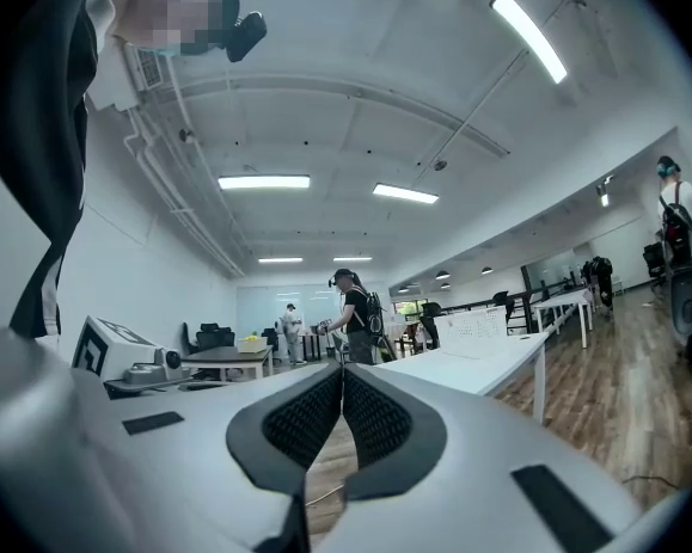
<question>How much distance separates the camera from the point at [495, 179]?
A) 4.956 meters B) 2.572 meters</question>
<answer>B) 2.572 meters</answer>
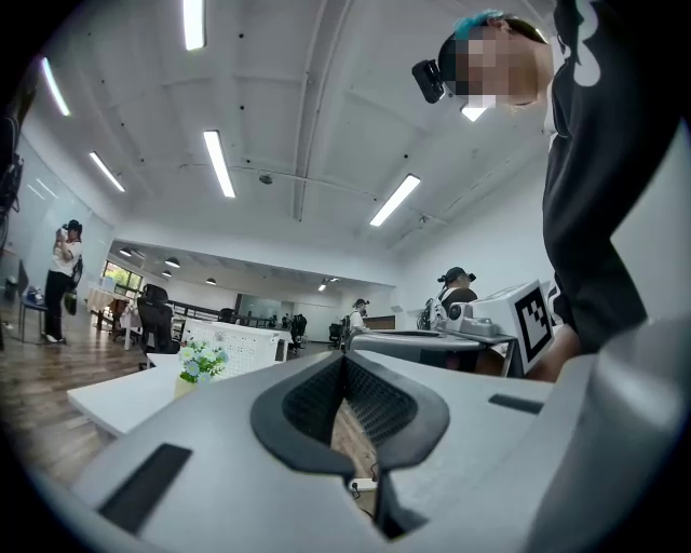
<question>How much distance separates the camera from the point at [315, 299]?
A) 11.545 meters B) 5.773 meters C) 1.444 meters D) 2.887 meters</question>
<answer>B) 5.773 meters</answer>
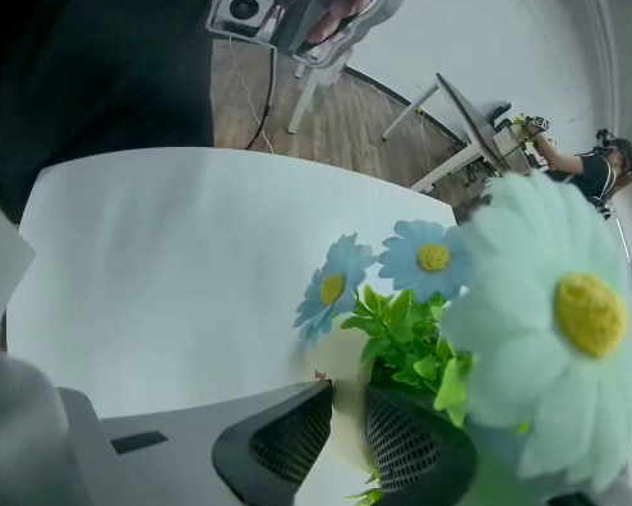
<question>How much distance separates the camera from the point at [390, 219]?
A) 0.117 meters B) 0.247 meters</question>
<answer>B) 0.247 meters</answer>
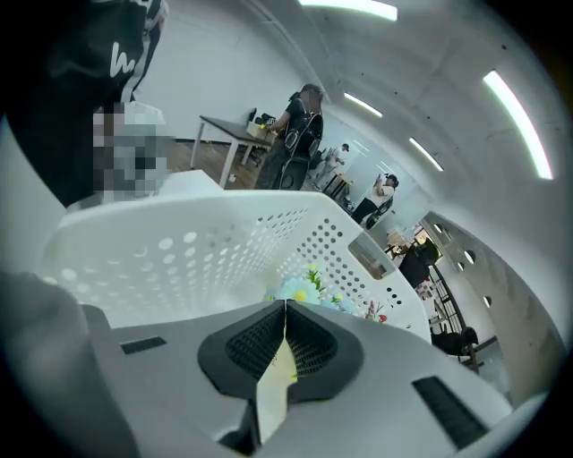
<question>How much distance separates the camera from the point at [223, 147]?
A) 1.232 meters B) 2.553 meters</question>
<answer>B) 2.553 meters</answer>
